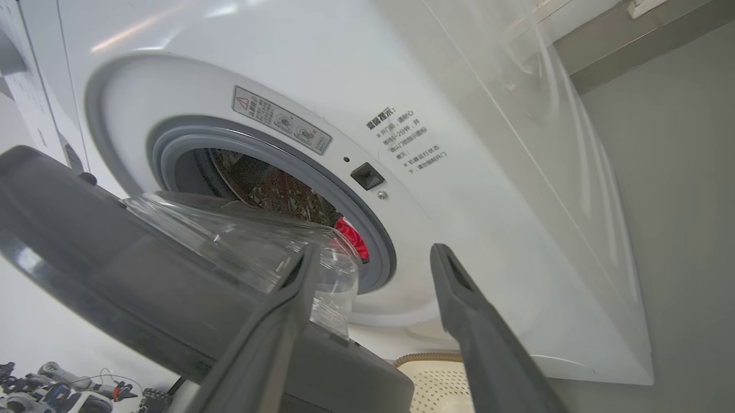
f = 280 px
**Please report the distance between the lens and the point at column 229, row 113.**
238 mm

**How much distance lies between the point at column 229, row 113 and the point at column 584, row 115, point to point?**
574 mm

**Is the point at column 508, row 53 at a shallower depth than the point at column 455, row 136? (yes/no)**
No

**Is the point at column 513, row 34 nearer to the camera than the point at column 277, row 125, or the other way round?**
The point at column 277, row 125

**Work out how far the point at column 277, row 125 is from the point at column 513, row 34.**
263 mm

